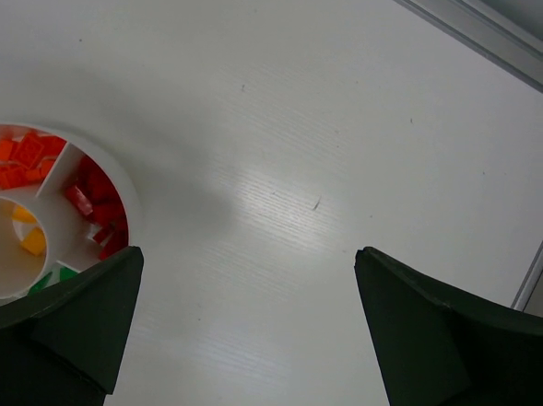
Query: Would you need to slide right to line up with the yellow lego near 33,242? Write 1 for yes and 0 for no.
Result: 0
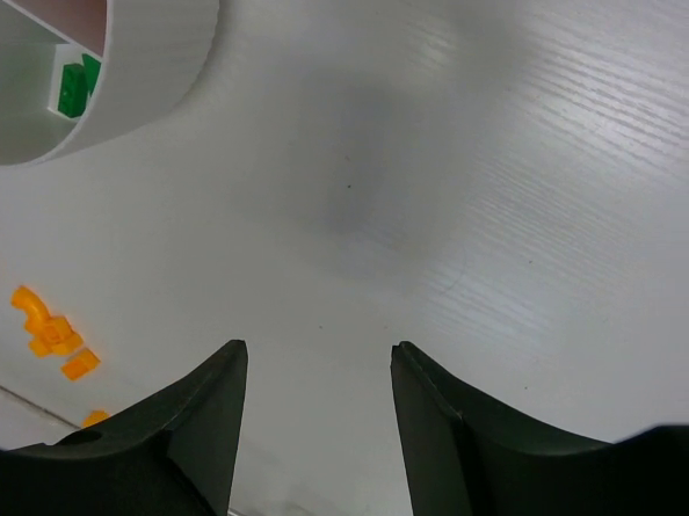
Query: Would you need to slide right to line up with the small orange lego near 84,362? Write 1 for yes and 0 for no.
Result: 0
